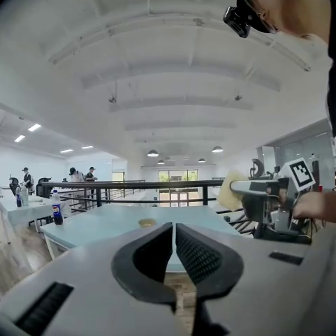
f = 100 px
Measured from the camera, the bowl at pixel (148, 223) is 58.4 cm away.
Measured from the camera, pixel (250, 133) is 392.4 cm away.
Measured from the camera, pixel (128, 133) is 566.1 cm away.
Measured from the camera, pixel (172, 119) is 477.6 cm away.
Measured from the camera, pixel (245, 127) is 417.3 cm away.
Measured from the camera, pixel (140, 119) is 467.5 cm away.
